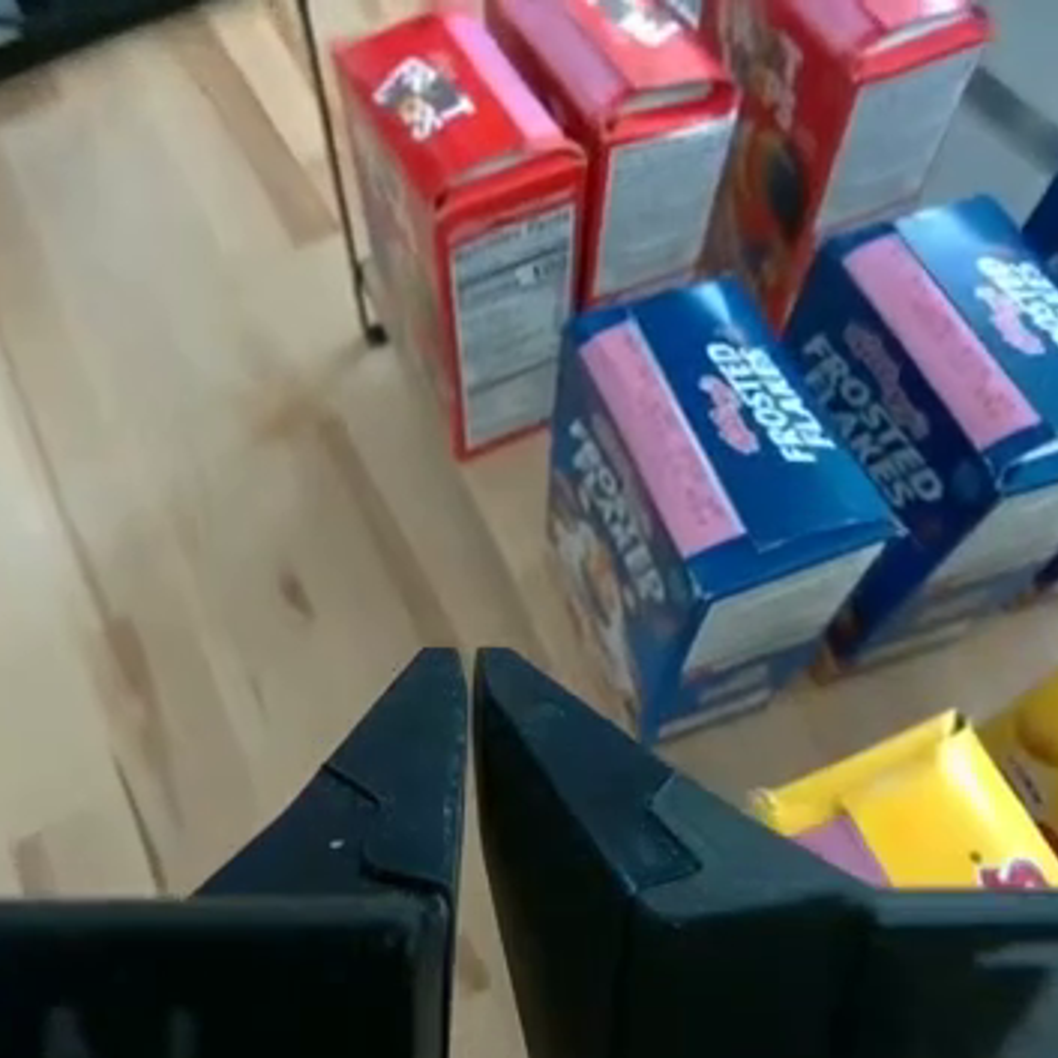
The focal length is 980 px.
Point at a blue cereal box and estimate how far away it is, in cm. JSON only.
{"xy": [1005, 430], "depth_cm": 19.0}
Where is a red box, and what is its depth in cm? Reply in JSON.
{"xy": [630, 85], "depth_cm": 24.4}
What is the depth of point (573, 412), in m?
0.23
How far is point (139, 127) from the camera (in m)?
0.51
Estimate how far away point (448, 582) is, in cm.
37.0
